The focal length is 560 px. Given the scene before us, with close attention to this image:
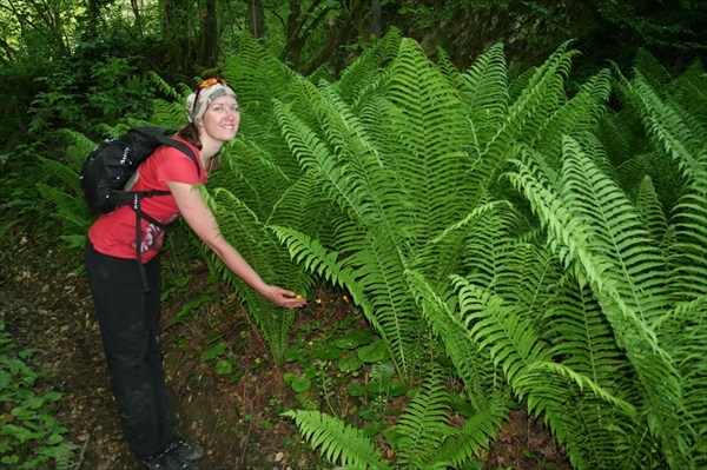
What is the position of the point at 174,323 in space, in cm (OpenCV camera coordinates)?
(-111, 55, 346)

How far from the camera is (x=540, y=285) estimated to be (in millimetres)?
2180

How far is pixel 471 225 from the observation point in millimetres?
2178

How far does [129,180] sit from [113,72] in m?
4.34

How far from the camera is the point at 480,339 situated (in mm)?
2227

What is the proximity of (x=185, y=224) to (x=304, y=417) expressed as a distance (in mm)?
2049

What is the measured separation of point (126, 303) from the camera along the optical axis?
2.47 meters

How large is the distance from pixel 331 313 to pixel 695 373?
1.85 metres

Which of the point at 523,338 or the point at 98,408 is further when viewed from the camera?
the point at 98,408

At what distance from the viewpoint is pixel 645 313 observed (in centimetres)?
183

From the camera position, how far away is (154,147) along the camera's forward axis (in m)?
2.36

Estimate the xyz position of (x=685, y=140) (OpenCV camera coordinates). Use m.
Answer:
(1.70, -0.48, 2.85)

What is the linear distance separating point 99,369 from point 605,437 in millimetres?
2931

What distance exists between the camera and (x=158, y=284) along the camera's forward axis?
272 centimetres

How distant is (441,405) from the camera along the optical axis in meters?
2.23

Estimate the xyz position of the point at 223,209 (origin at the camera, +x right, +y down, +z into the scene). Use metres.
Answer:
(-0.55, -0.11, 2.36)

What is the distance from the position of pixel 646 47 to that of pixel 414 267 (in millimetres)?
3346

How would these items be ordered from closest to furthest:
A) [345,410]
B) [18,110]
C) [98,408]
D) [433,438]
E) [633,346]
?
[633,346] → [433,438] → [345,410] → [98,408] → [18,110]

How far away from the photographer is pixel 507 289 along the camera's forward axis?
220 cm

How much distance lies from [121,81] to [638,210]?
6518 mm

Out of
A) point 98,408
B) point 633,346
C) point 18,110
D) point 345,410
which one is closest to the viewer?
point 633,346

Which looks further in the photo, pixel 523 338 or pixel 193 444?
pixel 193 444

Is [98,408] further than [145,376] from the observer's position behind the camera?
Yes
